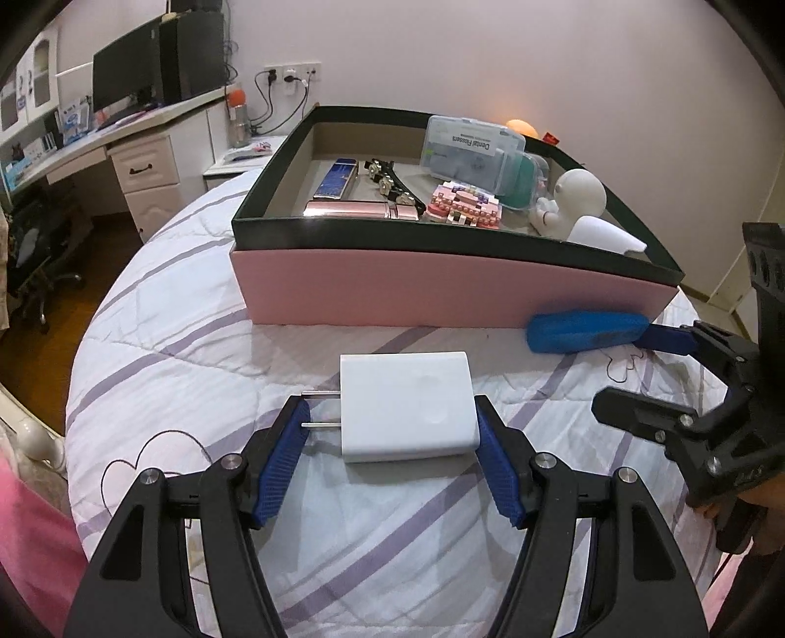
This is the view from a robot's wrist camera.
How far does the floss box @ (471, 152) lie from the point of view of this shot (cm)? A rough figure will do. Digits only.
21
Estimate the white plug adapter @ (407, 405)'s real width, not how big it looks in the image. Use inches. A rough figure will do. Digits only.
2
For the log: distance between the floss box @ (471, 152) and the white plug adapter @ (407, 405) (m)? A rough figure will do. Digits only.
0.21
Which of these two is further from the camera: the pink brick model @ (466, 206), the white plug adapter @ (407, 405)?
pink brick model
